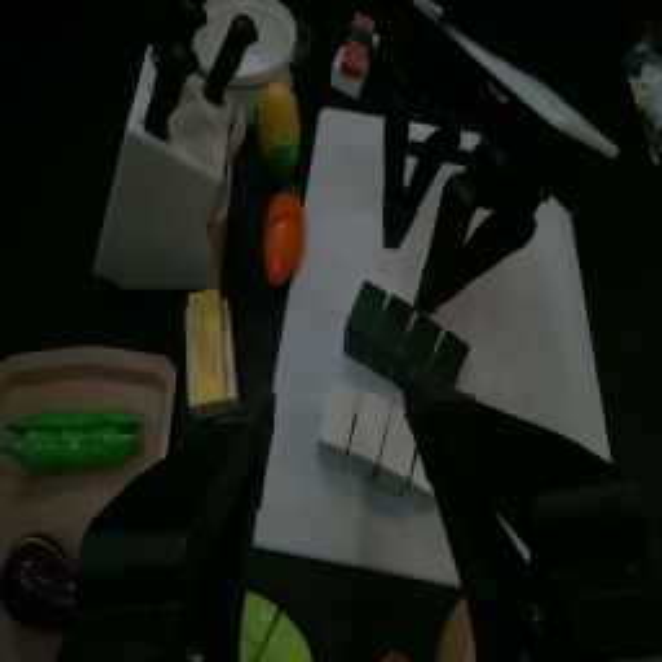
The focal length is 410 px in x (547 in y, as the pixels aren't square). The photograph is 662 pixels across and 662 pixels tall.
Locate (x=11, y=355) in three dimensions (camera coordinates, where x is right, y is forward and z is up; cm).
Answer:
(-26.5, 33.1, -1.3)

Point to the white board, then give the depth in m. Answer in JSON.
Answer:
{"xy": [492, 324], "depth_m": 0.361}

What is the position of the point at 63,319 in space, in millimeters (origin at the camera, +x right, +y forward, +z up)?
(-231, 346, 10)

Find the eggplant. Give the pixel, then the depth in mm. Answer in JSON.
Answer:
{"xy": [37, 575], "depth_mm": 238}

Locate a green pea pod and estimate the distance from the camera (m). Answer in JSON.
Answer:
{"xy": [71, 443], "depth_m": 0.279}

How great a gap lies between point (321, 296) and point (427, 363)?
0.110 metres

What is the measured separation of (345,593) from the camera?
0.275 metres

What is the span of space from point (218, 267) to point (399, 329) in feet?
0.527

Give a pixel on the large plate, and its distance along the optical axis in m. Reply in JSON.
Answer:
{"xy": [91, 391], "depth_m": 0.321}

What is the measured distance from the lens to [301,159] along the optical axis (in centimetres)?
42.9

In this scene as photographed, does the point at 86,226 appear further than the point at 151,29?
No

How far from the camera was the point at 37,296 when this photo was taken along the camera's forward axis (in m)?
0.354

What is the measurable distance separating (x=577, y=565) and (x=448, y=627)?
8.35 inches

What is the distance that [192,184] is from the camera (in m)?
0.281

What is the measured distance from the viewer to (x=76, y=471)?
294mm

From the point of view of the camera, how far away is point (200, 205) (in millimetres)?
294

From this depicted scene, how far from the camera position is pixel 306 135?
1.455 ft

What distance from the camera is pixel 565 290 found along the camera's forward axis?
0.379 meters

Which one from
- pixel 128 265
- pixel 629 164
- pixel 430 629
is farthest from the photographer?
pixel 629 164

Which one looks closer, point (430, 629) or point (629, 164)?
point (430, 629)

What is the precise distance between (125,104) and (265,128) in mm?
191
